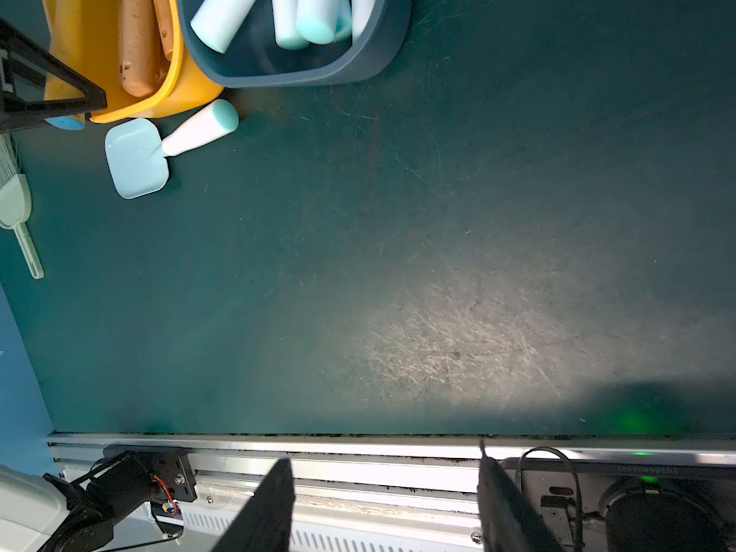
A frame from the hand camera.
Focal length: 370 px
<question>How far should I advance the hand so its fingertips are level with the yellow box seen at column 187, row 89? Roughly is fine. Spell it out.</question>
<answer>Ten inches</answer>
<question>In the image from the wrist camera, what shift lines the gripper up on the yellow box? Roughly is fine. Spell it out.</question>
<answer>Left six inches, up three inches</answer>
